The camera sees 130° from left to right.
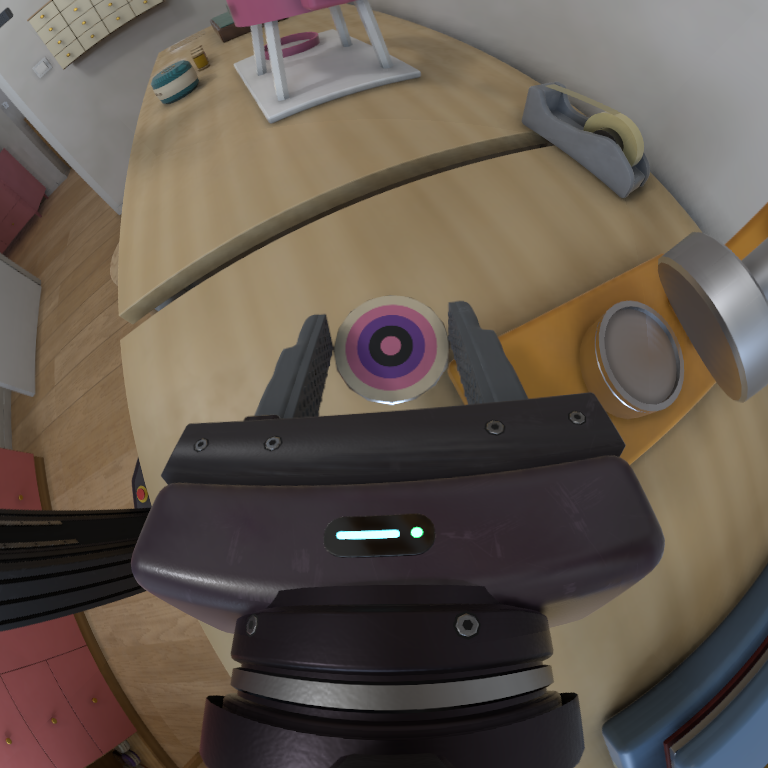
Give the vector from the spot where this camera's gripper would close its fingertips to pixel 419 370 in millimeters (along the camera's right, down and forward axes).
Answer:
(15, 22, -3)

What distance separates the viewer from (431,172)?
1.116ft

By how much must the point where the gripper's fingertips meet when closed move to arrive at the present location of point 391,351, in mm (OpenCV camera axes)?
(1, 13, 1)

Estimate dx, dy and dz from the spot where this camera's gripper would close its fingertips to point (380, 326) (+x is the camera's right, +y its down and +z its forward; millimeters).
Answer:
(-4, 0, 5)

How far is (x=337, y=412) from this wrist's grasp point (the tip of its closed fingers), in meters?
0.083

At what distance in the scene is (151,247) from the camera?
0.286m

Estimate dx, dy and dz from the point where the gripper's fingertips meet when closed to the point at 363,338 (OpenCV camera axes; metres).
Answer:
(-0.012, 0.006, 0.004)

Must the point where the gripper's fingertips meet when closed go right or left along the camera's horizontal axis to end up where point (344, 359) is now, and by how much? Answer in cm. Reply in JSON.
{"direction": "left", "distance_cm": 2.2}

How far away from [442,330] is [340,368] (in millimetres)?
53

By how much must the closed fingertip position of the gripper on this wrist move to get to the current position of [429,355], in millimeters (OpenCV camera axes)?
(20, 15, -1)

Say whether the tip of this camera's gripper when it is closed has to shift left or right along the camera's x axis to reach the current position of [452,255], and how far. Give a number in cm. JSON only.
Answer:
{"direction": "right", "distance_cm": 5.1}

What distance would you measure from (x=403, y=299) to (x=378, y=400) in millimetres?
54

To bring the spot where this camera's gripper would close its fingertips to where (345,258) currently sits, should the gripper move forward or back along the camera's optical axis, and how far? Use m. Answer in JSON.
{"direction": "forward", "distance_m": 0.091}

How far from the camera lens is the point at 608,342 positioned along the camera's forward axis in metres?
0.171

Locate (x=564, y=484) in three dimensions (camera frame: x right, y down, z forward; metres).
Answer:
(0.034, 0.019, 0.056)

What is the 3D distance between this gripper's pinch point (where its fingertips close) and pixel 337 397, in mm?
80

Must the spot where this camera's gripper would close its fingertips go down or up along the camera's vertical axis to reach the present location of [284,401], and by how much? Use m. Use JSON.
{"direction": "down", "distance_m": 0.034}

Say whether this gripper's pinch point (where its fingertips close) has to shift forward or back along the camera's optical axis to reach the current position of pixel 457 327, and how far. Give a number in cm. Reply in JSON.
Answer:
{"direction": "back", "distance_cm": 2.7}

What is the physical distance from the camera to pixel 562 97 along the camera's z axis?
0.246 m

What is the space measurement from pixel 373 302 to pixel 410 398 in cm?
5.4
